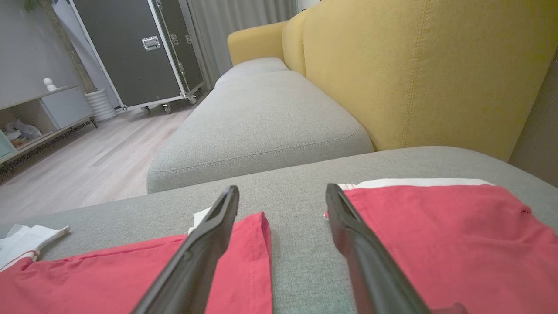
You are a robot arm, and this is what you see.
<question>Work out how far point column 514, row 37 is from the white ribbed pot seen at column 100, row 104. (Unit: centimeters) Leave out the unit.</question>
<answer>349.8</answer>
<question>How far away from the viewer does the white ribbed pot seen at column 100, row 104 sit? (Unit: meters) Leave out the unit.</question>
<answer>2.588</answer>
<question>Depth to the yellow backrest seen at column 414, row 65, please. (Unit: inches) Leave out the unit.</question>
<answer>15.0</answer>
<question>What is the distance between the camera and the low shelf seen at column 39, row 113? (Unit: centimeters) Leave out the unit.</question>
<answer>188.4</answer>
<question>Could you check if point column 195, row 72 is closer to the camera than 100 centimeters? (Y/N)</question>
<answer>N.</answer>
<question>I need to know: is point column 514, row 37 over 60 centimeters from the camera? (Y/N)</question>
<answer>N.</answer>
